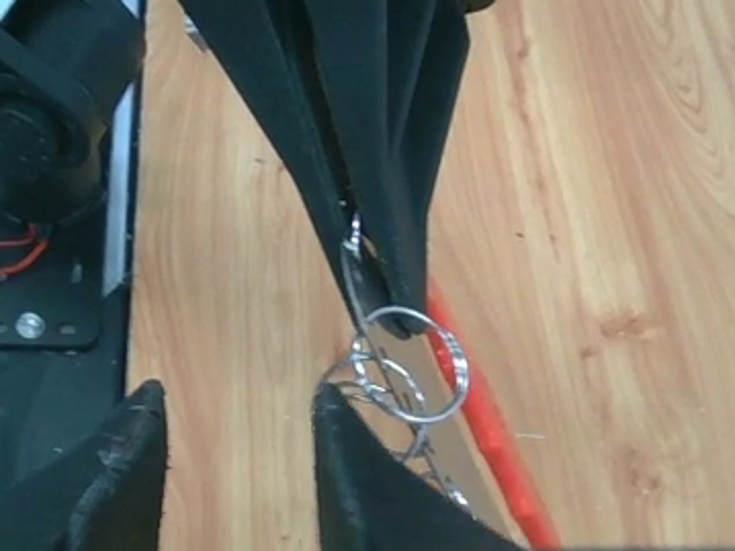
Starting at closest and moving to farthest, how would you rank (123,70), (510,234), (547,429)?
1. (123,70)
2. (547,429)
3. (510,234)

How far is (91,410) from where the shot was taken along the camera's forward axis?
0.44 m

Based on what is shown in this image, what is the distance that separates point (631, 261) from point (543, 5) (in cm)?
21.2

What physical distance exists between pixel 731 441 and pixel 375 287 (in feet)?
1.25

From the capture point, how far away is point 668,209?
0.58 metres

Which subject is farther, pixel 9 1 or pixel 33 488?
pixel 9 1

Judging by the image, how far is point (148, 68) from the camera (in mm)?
557

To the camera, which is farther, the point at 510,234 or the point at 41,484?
the point at 510,234

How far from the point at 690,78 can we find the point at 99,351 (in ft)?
1.46

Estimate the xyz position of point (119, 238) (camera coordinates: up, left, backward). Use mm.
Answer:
(21, 143, -493)

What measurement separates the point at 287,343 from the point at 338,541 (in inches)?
14.86

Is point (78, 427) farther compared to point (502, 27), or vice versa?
point (502, 27)

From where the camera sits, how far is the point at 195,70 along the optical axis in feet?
1.85

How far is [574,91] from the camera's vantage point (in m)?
0.61

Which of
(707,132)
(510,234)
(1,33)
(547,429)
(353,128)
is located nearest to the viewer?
(353,128)

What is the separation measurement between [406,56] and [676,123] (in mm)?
471

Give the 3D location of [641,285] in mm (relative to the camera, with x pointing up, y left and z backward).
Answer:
(-6, -162, -547)

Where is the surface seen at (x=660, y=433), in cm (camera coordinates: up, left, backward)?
(-8.7, -15.9, -50.1)

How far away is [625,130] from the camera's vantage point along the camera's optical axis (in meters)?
0.61

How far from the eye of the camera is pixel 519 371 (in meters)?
0.50

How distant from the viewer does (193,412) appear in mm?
453

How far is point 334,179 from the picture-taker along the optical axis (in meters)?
0.18

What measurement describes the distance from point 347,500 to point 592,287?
462 millimetres
